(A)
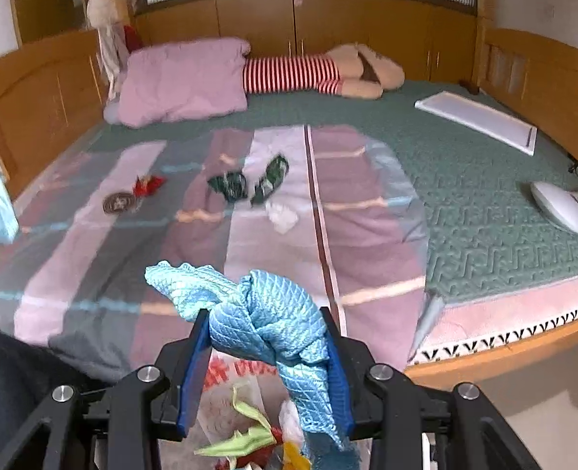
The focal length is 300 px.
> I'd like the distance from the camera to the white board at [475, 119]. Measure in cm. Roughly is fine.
94 cm
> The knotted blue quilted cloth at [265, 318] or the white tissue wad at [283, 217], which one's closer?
the knotted blue quilted cloth
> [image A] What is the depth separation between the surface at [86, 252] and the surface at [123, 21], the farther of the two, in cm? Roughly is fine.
61 cm
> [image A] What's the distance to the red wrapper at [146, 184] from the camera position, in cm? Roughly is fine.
59 cm
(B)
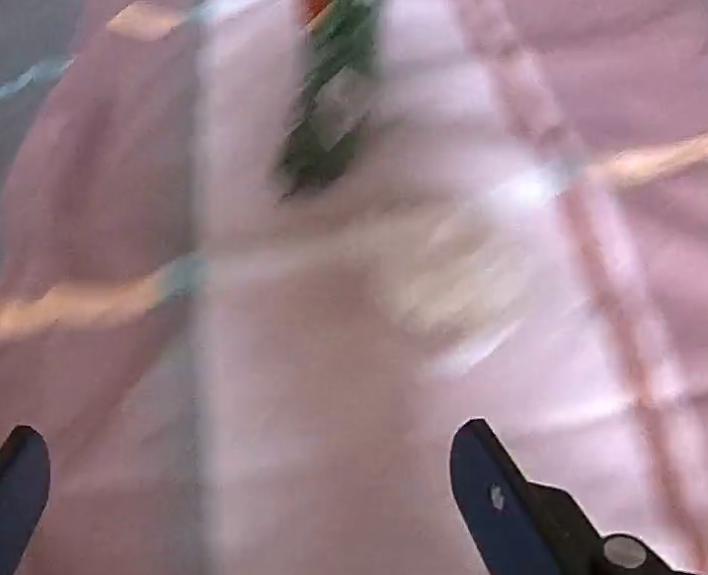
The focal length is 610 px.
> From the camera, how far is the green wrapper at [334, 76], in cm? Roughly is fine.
24 cm
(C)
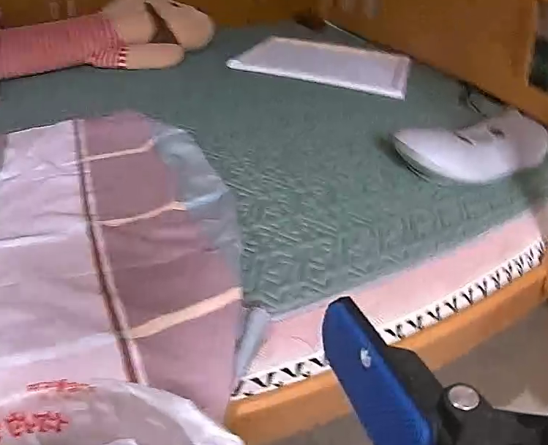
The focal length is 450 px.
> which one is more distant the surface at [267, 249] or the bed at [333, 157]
the bed at [333, 157]
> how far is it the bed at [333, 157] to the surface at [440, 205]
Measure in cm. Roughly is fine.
22 cm
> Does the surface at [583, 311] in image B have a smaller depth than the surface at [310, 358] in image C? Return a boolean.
true
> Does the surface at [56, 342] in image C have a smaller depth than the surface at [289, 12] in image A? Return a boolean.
true
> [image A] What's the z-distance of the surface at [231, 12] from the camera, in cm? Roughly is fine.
119 cm
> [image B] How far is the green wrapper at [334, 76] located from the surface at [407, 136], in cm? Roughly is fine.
4 cm
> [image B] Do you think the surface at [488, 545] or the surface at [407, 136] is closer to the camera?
the surface at [488, 545]
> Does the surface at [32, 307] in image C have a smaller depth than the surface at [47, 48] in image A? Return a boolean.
true
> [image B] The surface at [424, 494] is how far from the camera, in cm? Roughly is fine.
18 cm
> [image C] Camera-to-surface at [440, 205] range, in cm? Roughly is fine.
70 cm
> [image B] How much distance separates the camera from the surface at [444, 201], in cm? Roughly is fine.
24 cm
